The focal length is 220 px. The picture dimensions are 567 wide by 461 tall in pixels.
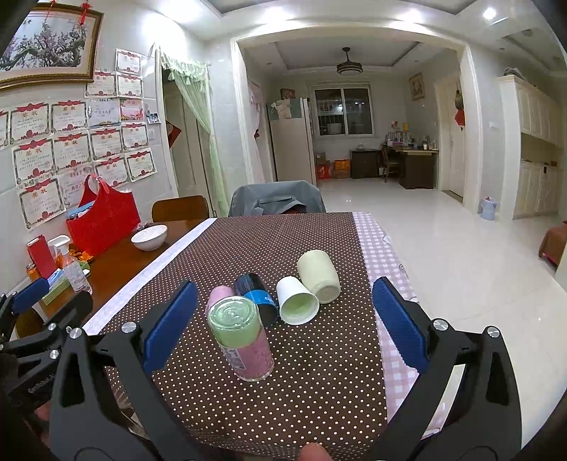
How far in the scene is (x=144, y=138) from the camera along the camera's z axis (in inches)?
51.17

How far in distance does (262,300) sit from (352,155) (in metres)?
4.67

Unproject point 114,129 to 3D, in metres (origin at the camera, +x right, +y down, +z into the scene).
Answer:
(-1.091, -0.576, 1.006)

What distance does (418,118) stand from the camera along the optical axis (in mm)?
3615

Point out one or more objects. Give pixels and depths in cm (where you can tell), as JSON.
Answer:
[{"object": "brown dotted cloth", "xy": [284, 390], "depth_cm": 24.8}, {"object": "clear glass cup", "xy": [242, 342]}, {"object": "white cup", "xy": [297, 300], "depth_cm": 38.4}, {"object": "blue-black cup", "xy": [257, 294], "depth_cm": 38.0}, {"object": "cream cup", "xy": [318, 277], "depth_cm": 40.9}]

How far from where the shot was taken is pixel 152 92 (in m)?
1.30

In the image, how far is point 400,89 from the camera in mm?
3915

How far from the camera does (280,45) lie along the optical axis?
2.74 m

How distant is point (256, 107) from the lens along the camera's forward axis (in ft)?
9.58

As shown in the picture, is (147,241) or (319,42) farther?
(319,42)

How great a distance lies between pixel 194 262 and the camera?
632 millimetres

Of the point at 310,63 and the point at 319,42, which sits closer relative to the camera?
the point at 319,42

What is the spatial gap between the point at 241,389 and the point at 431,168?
429.4 cm

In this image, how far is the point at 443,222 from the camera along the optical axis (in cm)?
219.0

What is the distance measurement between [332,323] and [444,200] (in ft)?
11.64

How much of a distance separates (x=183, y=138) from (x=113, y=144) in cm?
138.6

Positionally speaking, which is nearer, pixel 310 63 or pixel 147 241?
pixel 147 241

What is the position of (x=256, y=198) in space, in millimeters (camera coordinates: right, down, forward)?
(-154, -115, 1198)
